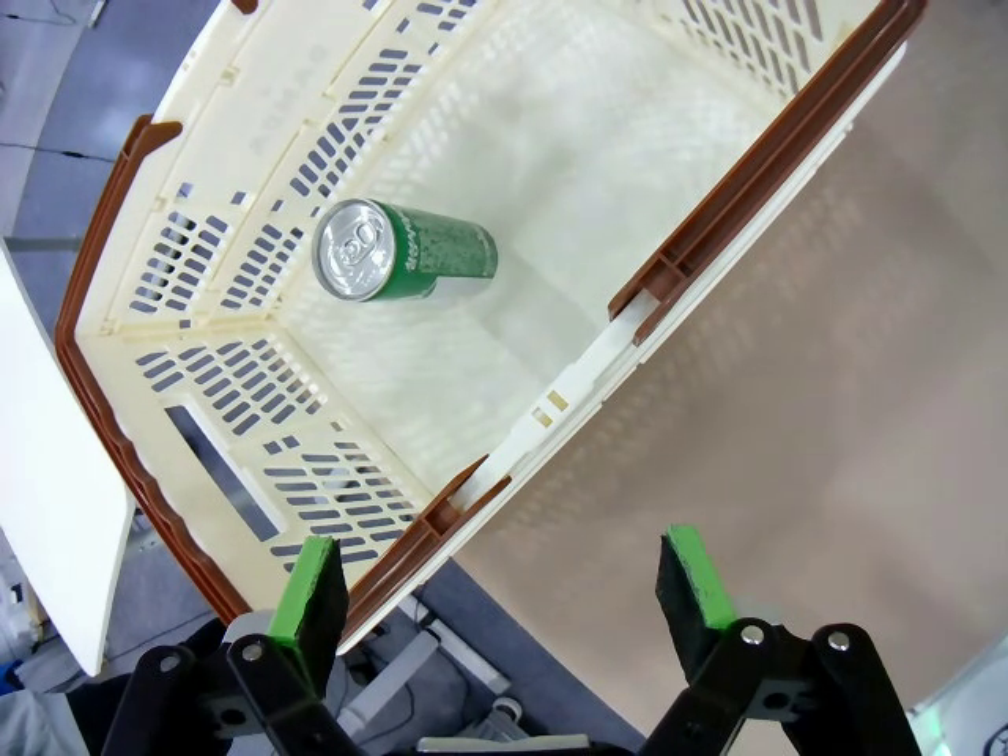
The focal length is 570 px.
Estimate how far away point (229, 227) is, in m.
0.33
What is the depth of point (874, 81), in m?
0.13
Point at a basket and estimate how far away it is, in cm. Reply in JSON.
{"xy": [268, 413], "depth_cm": 36.9}
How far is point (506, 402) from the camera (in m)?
0.39
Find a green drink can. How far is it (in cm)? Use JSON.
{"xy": [375, 251], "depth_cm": 26.5}
